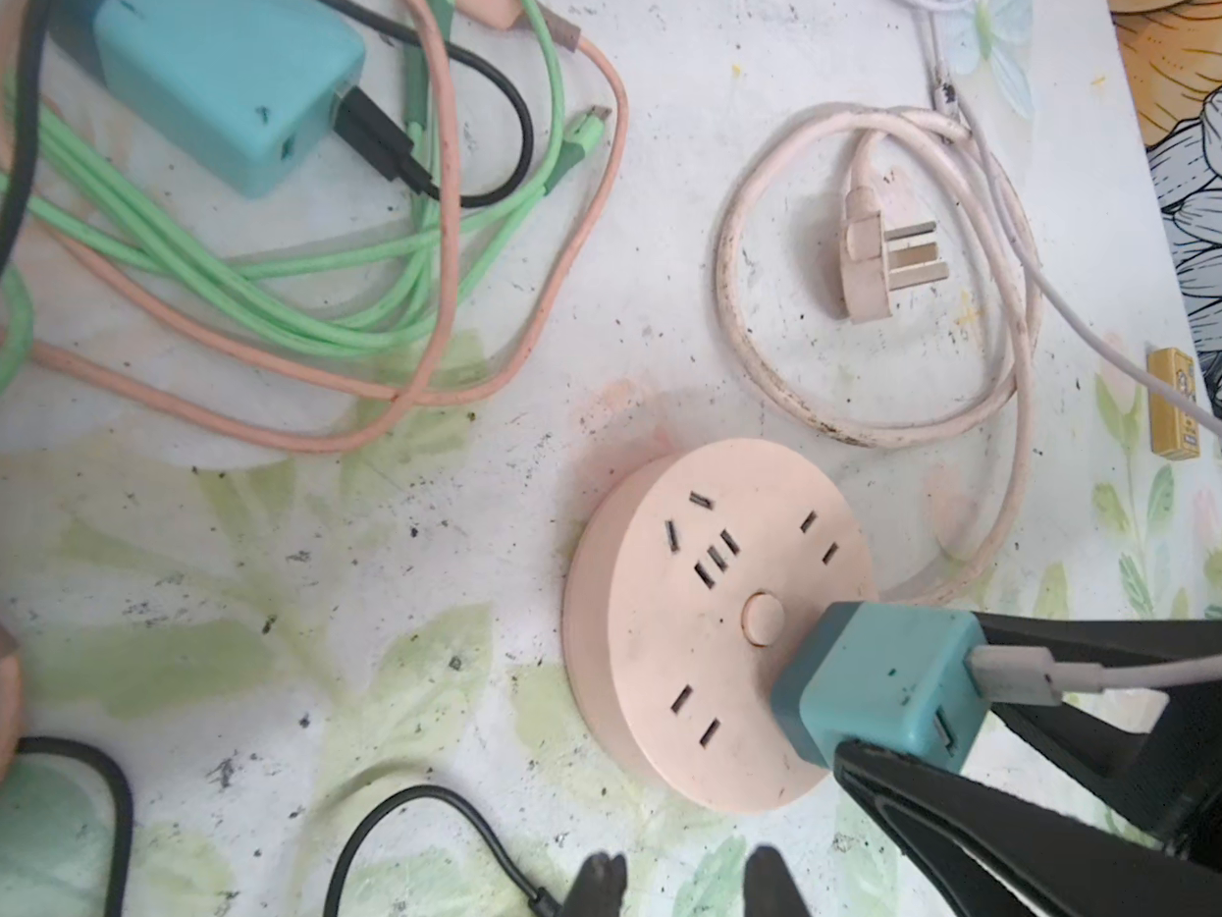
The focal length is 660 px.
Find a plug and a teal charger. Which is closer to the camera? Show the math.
Plug: pixel (881, 269), depth ≈ 23.5 cm
Teal charger: pixel (876, 681), depth ≈ 16.1 cm
Comparison: 16.1 < 23.5
Closer to the camera: teal charger
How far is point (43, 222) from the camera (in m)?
0.136
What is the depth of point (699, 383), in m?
0.224
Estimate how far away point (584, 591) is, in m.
0.179
